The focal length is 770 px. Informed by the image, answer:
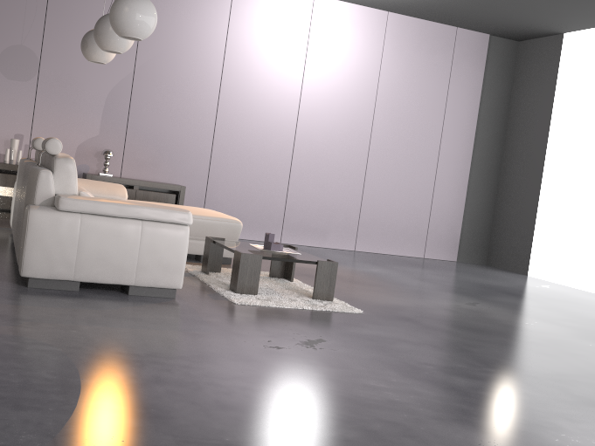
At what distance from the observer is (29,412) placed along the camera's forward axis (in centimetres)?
234

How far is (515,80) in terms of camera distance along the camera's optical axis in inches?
405

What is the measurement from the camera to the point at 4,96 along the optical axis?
8021 mm

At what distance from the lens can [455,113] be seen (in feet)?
32.9

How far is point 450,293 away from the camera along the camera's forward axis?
22.2ft

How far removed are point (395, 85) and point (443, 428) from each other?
24.1 feet

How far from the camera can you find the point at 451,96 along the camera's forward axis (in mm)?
9989

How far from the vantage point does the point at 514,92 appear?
33.8 ft

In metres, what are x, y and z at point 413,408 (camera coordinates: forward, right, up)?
(3.00, 0.44, -0.71)

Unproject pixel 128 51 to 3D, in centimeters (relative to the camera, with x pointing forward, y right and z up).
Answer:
(845, -186, 189)

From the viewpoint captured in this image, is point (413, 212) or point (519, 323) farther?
point (413, 212)

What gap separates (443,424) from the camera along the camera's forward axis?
9.33ft

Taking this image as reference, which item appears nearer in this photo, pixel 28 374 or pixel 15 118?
pixel 28 374

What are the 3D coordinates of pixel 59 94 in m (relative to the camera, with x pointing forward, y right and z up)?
(8.23, -2.56, 1.38)

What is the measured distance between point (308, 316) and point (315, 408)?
1.86 meters

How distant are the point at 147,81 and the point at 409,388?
6126mm

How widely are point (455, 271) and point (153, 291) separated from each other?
5142 millimetres

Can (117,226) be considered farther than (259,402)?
Yes

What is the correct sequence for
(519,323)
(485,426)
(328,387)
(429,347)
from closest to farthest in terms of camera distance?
(485,426) → (328,387) → (429,347) → (519,323)

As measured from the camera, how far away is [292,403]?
283 cm

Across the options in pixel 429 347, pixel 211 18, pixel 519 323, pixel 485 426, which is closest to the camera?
pixel 485 426

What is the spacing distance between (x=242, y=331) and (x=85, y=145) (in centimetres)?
506

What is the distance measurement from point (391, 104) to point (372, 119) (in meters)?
0.33
